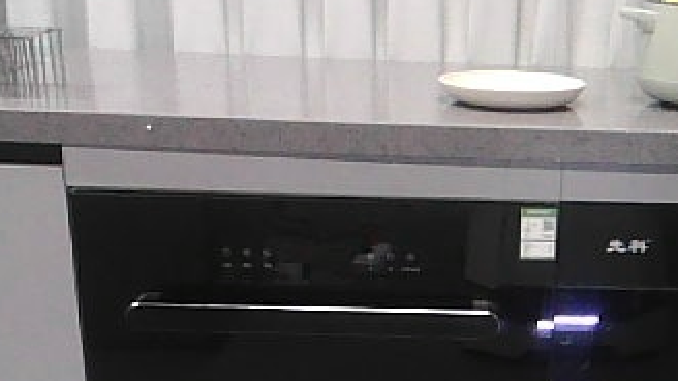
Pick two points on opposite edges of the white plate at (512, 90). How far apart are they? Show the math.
Real size ≈ 17.3 cm
Edges: (445, 90), (581, 90)
Size in the image = 581 - 445 = 136 px
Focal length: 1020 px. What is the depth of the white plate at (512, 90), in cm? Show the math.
Depth = focal length * real size / size in the image = 1020 * 17.3 / 136 = 129.8 cm
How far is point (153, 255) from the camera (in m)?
1.239
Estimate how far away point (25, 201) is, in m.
1.211
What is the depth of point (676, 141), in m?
1.193
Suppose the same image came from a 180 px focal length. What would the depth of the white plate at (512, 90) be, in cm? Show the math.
Depth = focal length * real size / size in the image = 180 * 17.3 / 136 = 22.9 cm
